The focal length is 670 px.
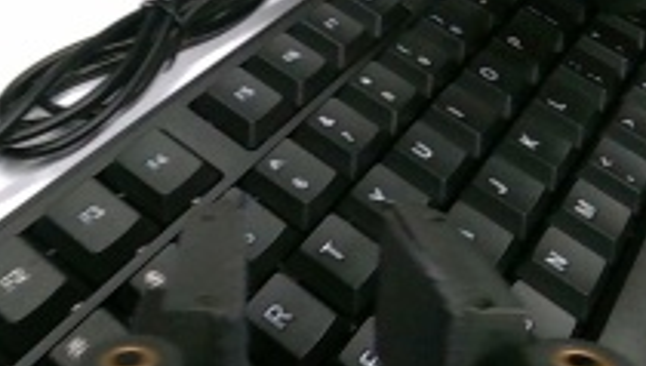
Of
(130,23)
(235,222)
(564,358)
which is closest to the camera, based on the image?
(564,358)

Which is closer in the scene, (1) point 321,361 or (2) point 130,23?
(1) point 321,361

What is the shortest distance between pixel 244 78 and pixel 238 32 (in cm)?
5.0

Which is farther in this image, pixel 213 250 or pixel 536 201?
pixel 536 201

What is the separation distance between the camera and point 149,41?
0.177m

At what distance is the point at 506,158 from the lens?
0.164 metres

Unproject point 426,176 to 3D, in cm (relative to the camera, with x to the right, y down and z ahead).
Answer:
(2.3, -0.1, 15.5)

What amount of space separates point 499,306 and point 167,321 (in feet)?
0.122

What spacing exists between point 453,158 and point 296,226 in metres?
0.043

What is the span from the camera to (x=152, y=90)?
0.591ft

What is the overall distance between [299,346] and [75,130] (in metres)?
0.078

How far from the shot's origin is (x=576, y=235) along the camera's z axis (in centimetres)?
15.4

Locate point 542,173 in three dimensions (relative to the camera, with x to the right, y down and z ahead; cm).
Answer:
(5.1, -0.2, 16.3)

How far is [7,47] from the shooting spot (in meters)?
0.177

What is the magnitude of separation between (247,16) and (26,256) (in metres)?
0.117

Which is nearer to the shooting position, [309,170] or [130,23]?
[309,170]

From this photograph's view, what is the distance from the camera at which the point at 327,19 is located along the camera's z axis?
17.9 centimetres

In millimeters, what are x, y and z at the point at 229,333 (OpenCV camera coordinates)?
(-10, 17, 73)

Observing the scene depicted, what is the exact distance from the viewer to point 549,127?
17.4 centimetres

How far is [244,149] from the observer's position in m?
0.150

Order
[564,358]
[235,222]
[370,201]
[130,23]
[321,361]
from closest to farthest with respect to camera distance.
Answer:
[564,358], [235,222], [321,361], [370,201], [130,23]

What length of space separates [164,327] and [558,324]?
0.088m

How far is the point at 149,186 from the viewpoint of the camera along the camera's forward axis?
0.132m
